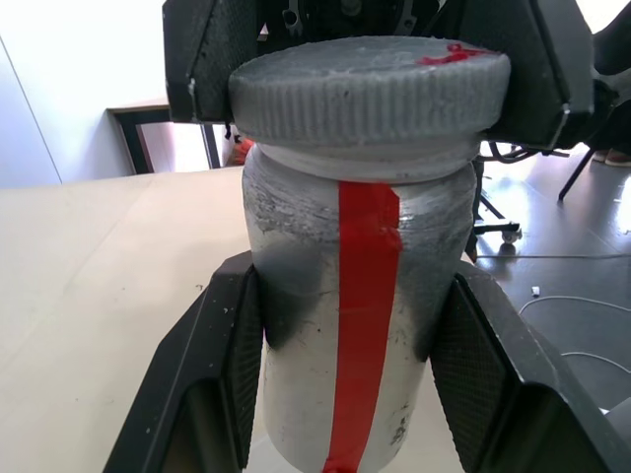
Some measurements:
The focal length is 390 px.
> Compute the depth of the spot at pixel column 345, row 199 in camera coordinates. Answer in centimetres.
6.0 centimeters
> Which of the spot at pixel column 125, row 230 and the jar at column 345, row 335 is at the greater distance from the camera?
The spot at pixel column 125, row 230
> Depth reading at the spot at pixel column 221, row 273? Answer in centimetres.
7.8 centimeters
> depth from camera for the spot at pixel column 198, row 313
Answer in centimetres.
6.8 centimeters
